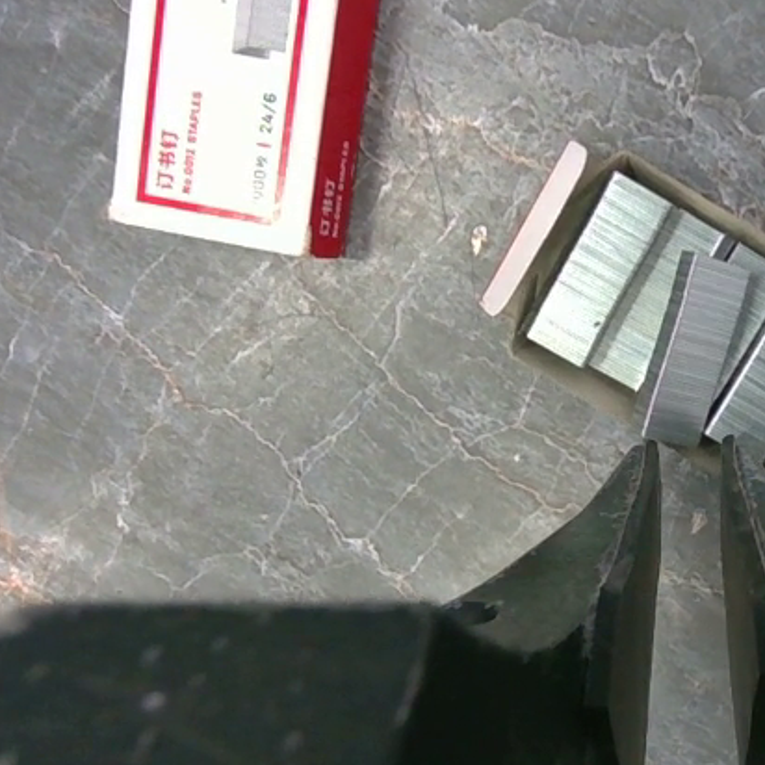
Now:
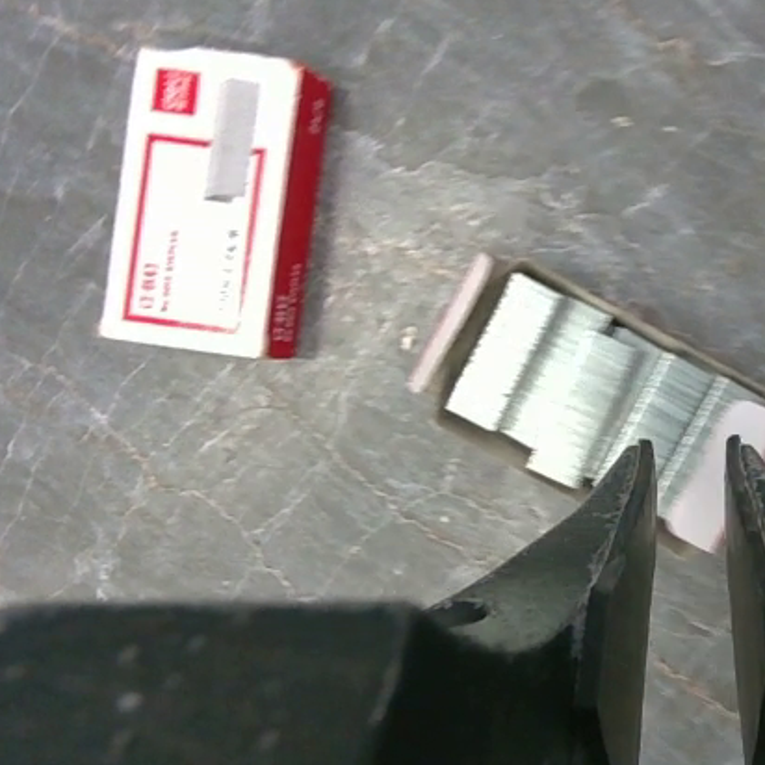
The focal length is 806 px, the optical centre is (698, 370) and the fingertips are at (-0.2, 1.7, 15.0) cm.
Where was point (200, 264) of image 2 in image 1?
[229, 135]
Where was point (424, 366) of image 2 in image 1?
[500, 282]
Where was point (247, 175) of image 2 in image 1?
[286, 24]
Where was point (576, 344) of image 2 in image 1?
[684, 266]
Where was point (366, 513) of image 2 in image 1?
[425, 446]
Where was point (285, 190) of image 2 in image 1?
[332, 47]
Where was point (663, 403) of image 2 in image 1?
out of view
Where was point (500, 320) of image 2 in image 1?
[595, 231]
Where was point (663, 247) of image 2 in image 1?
out of view
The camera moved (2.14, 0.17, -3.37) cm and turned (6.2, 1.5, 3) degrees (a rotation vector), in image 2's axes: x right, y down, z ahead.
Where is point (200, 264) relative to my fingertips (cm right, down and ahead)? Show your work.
Match in image 1: (229, 135)
Lens distortion: small
With the camera's turn undone = (229, 135) rotated by (-6.2, -1.5, -3) degrees = (203, 249)
Shift in y = 249 − 264 = -15 px
Pixels from centre = 249 − 370 = -121 px
Depth = (focal length × move down − pixels from centre × move ahead) / shift = (806 × 0.17 − (-121) × (-3.37)) / (-15) = (137.02 − 407.77) / (-15) = -270.75 / (-15) = 18.1 cm
Right of the camera = (x − centre x) × depth / focal length = (200 − 698) × 18.1 / 806 = -11.2 cm
Down from the camera = (y − centre y) × depth / focal length = (264 − 370) × 18.1 / 806 = -2.4 cm
Offset = (right, down, depth) − fingertips = (-11.2, -2.4, 18.1) − (-0.2, 1.7, 15.0) = (-11.0, -4.1, 3.1) cm
Would closing now pinch that exact spot? no
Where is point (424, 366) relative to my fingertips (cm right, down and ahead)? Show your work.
Match in image 1: (500, 282)
Lens distortion: small
With the camera's turn undone = (500, 282) rotated by (-6.2, -1.5, -3) degrees = (476, 380)
Shift in x = 476 − 424 = 52 px
Pixels from centre = 476 − 698 = -222 px
Depth = (focal length × move right − pixels from centre × move ahead) / shift = (806 × 2.14 − (-222) × (-3.37)) / 52 = (1724.84 − 748.14) / 52 = 976.7 / 52 = 18.8 cm
Right of the camera = (x − centre x) × depth / focal length = (424 − 698) × 18.8 / 806 = -6.4 cm
Down from the camera = (y − centre y) × depth / focal length = (366 − 370) × 18.8 / 806 = -0.1 cm
Offset = (right, down, depth) − fingertips = (-6.4, -0.1, 18.8) − (-0.2, 1.7, 15.0) = (-6.2, -1.8, 3.8) cm
Would closing now pinch that exact spot? no
